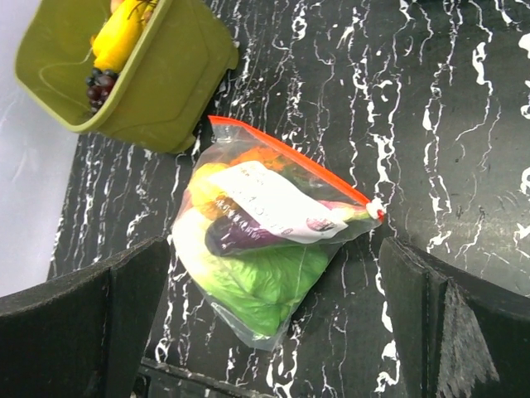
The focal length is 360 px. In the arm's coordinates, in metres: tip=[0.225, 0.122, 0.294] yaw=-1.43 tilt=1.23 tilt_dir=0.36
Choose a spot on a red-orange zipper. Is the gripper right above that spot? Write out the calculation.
Red-orange zipper: pixel (304, 161)
Going straight down, the gripper lands at: (420, 283)
Gap right in the image ≈ -0.082 m
Gap up in the image ≈ 0.122 m
Image right, in the arm's axes = (cos(yaw), sin(yaw)) = (cos(-1.43), sin(-1.43)) = (0.140, -0.990)
Image up, in the arm's axes = (-sin(yaw), cos(yaw)) = (0.990, 0.140)
Move = gap right × image right + gap up × image up = -0.082 × (0.140, -0.990) + 0.122 × (0.990, 0.140) = (0.109, 0.098) m
Target = tip + move = (0.225, 0.122) + (0.109, 0.098) = (0.334, 0.220) m
Distance to move = √(0.109² + 0.098²) = 0.147 m
Lined up (within 0.02 m)? 0.147 ≥ 0.02, so no
